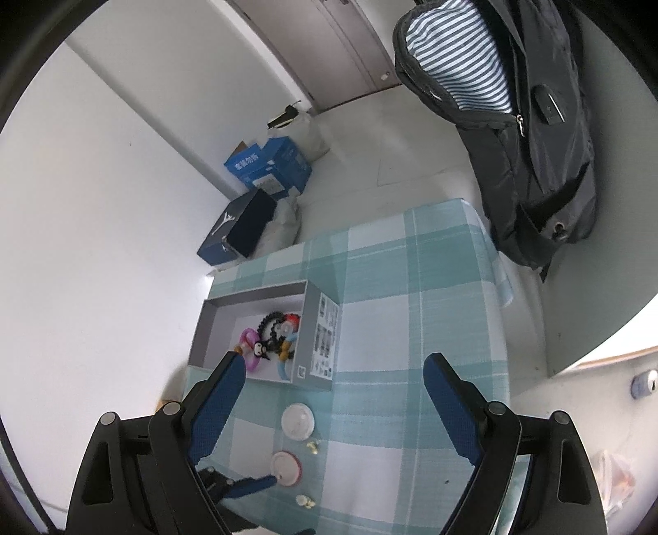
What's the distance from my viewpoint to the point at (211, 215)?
1.114 meters
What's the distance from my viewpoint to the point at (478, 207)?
0.729 meters
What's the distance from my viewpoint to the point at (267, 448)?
0.237 meters
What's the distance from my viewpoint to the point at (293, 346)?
0.277 meters
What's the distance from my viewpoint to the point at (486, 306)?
0.197 meters
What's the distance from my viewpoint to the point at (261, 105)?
1.441 meters
